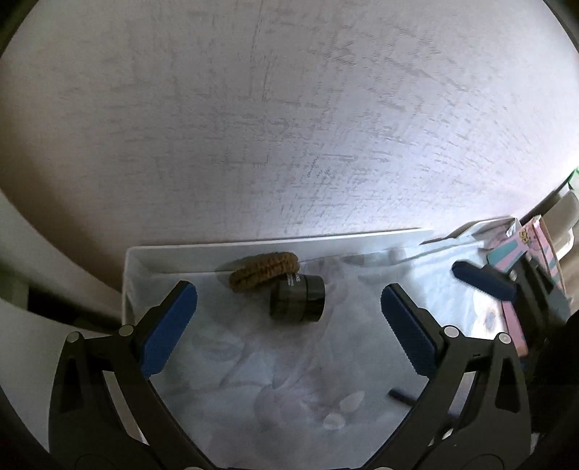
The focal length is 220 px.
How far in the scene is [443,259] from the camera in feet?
0.693

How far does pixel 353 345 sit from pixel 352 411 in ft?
0.176

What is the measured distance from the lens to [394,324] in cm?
9.0

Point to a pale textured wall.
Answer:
[290, 127]

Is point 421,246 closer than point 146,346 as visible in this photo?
No

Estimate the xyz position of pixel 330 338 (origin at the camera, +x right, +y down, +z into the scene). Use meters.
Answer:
(0.031, 0.077, 0.150)

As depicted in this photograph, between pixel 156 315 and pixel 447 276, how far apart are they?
0.866ft

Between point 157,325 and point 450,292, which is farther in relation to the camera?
point 450,292

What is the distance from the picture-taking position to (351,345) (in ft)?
0.485

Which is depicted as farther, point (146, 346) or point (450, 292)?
point (450, 292)

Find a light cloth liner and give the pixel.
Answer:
[253, 380]

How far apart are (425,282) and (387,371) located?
3.89 inches

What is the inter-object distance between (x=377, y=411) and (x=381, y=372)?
0.033 metres

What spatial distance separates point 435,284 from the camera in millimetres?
193

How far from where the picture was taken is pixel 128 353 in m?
0.053

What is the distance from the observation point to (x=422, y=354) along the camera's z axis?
66mm

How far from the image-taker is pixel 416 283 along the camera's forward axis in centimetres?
18.6

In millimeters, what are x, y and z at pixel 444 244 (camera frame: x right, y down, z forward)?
(189, 12, 224)

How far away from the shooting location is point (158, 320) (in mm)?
73
